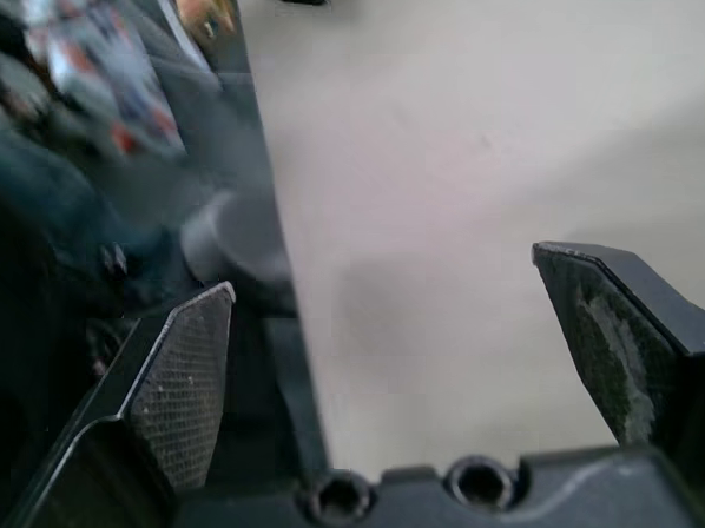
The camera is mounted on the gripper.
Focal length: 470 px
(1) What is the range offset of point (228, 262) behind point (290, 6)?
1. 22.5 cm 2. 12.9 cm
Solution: 2
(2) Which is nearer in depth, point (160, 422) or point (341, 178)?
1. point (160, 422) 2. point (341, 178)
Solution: 1
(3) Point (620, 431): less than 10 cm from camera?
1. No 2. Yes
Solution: 2
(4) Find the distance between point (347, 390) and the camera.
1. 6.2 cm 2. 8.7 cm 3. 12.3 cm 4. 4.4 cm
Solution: 3
